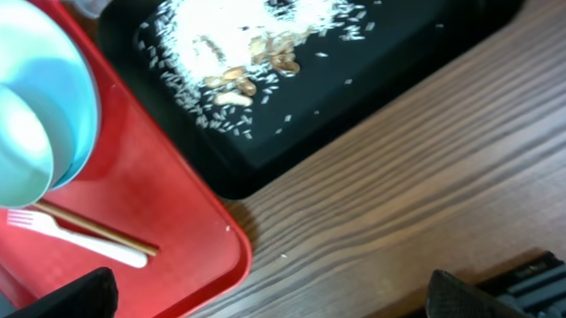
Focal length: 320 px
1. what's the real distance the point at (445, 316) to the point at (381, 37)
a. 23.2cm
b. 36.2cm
a
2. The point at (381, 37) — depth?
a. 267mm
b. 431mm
a
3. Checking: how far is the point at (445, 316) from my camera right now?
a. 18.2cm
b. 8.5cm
b
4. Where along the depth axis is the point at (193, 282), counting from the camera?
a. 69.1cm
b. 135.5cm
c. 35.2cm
c
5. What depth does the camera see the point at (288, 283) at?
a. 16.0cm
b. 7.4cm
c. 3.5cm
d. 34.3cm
d
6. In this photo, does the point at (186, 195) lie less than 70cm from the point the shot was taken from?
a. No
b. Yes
b
